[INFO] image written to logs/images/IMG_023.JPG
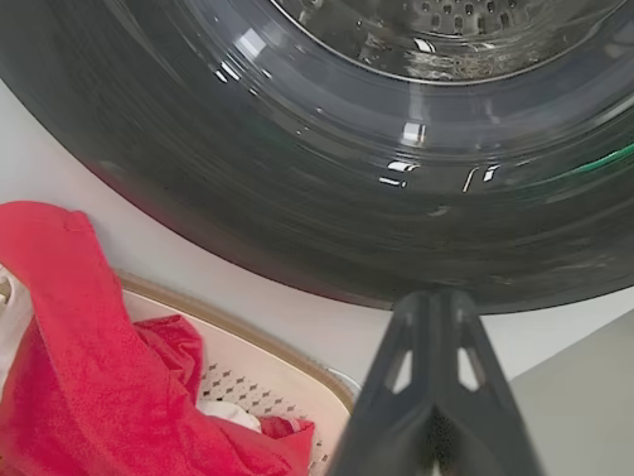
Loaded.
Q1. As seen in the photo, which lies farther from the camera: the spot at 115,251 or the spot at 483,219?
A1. spot at 115,251

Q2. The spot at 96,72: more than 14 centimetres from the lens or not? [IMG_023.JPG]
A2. yes

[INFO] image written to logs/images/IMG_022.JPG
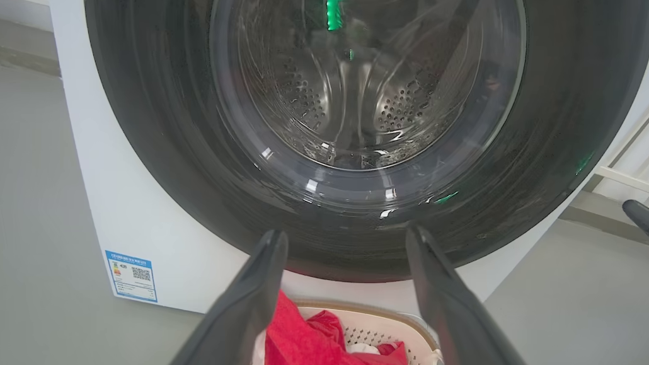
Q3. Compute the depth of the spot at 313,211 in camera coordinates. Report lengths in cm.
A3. 38.0

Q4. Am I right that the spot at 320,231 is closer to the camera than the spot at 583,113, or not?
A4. no

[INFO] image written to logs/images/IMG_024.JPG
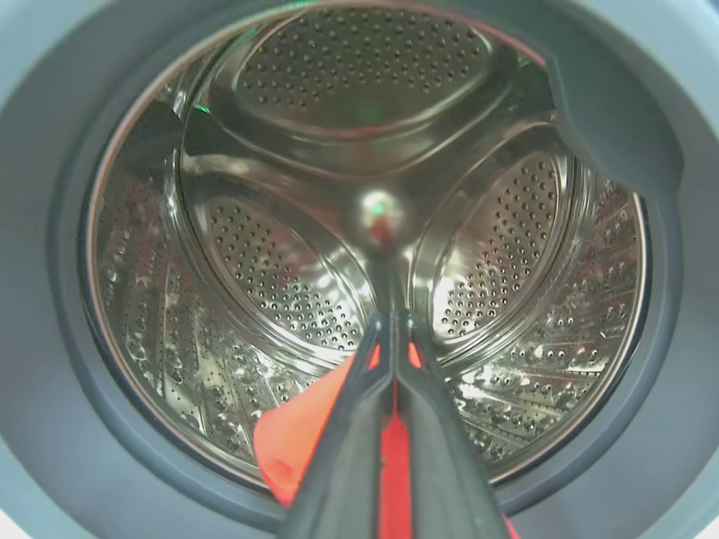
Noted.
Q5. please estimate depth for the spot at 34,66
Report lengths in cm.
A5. 10.3

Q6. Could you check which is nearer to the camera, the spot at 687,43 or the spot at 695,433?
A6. spot at 687,43

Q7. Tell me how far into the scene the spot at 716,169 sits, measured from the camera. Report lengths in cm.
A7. 8.8

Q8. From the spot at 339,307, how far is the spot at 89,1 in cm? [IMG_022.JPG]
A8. 47.1

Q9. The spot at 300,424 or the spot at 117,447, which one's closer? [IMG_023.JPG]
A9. spot at 117,447

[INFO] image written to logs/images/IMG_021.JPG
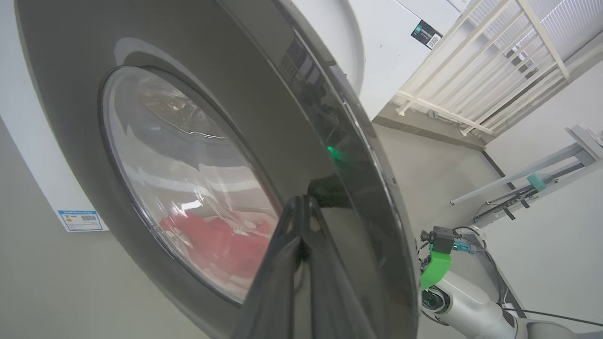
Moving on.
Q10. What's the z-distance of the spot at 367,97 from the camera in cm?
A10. 42.3

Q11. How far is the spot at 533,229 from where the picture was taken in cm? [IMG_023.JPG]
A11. 34.6

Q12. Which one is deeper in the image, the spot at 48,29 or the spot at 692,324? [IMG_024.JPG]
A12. spot at 692,324

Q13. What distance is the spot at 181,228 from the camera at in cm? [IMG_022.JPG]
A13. 43.3

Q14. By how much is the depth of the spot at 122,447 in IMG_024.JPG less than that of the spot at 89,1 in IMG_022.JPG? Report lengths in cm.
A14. 3.8

